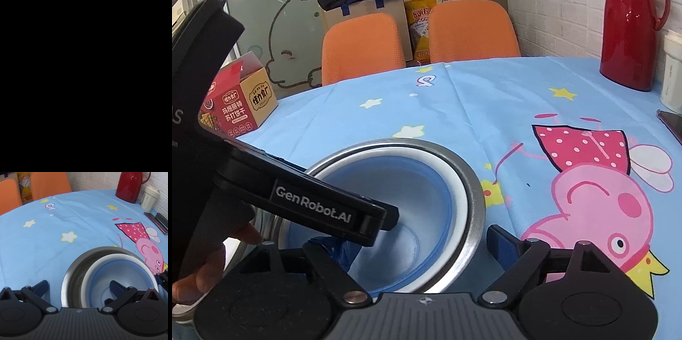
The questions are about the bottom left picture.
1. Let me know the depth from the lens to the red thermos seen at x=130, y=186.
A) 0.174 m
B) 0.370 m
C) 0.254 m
B
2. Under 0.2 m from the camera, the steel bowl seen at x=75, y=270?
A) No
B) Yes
B
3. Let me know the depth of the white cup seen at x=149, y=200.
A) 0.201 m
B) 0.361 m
B
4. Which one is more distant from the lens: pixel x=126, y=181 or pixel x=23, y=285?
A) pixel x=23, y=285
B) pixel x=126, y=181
B
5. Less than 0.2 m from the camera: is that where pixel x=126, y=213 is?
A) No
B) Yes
A
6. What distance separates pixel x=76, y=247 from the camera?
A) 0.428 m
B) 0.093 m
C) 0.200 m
C
